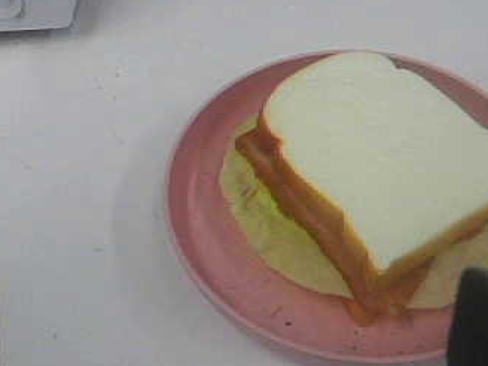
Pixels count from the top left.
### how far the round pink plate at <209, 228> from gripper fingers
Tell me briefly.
Approximately 309 mm.

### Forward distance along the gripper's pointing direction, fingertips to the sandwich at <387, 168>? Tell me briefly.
246 mm.

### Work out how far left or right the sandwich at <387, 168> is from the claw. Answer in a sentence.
My estimate is 89 mm right.

